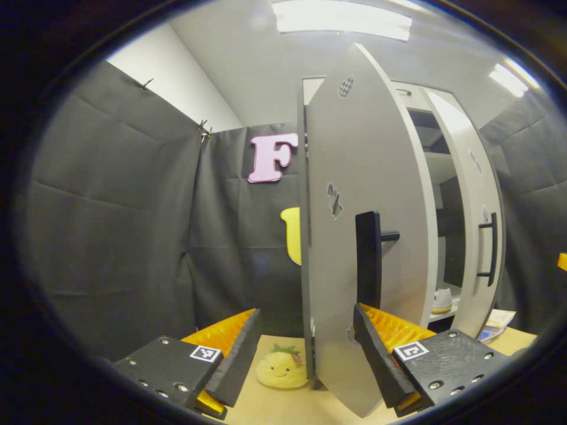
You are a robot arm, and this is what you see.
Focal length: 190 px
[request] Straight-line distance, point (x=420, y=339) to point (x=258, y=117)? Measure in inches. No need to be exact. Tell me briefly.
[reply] Between point (x=420, y=339) and point (x=258, y=117), the distance is 132 inches.
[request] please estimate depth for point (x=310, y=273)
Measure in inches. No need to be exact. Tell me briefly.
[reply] Point (x=310, y=273) sits 15 inches from the camera.
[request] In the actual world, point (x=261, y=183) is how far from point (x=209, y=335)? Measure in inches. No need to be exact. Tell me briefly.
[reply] The actual distance between point (x=261, y=183) and point (x=209, y=335) is close to 39 inches.
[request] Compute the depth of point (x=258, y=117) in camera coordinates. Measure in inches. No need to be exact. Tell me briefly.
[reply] Point (x=258, y=117) has a depth from the camera of 110 inches.
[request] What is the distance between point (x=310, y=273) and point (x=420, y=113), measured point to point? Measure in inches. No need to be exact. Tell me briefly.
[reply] The distance of point (x=310, y=273) from point (x=420, y=113) is about 24 inches.
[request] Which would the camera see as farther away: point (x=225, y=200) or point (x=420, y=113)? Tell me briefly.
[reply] As for point (x=225, y=200) and point (x=420, y=113), the farther away is point (x=225, y=200).
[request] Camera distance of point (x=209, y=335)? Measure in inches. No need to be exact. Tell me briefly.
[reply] In camera coordinates, point (x=209, y=335) has a depth of 3 inches.
